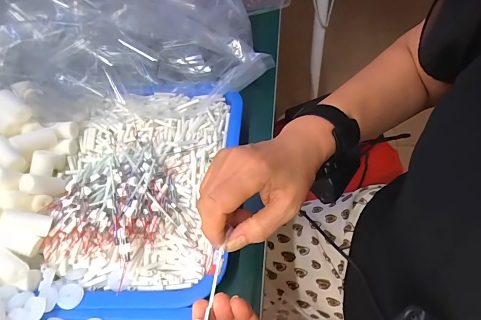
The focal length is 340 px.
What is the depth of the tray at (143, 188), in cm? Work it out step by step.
Opposite edges: (128, 109), (128, 308)
Physical span ≈ 22.7 cm
Span in the image = 308 - 109 = 199 px
Depth = focal length · physical span / span in the image = 340 · 22.7 / 199 = 38.8 cm
